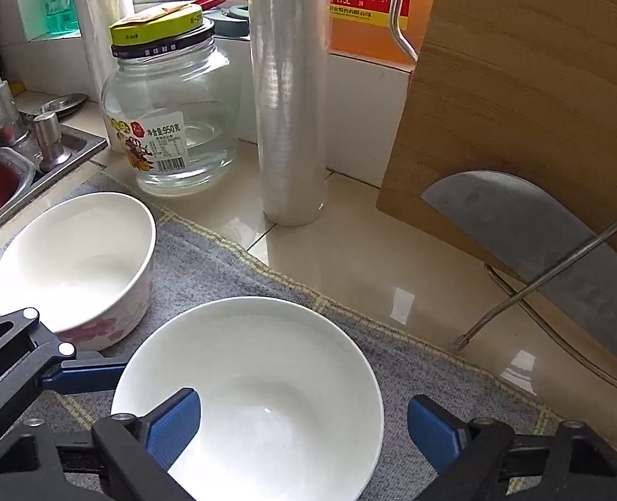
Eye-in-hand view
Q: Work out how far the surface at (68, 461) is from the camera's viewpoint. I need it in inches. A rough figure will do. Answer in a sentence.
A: From the viewpoint of this photo, the surface at (68, 461) is 3 inches away.
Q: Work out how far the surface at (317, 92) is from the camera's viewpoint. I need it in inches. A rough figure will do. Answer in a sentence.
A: From the viewpoint of this photo, the surface at (317, 92) is 9 inches away.
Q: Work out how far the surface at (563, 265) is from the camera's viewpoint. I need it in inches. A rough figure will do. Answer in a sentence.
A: From the viewpoint of this photo, the surface at (563, 265) is 7 inches away.
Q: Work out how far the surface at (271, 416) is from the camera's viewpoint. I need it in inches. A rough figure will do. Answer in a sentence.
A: From the viewpoint of this photo, the surface at (271, 416) is 8 inches away.
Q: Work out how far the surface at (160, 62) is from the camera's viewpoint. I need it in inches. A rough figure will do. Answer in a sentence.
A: From the viewpoint of this photo, the surface at (160, 62) is 10 inches away.
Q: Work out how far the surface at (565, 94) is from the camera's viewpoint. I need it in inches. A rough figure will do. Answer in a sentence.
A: From the viewpoint of this photo, the surface at (565, 94) is 6 inches away.
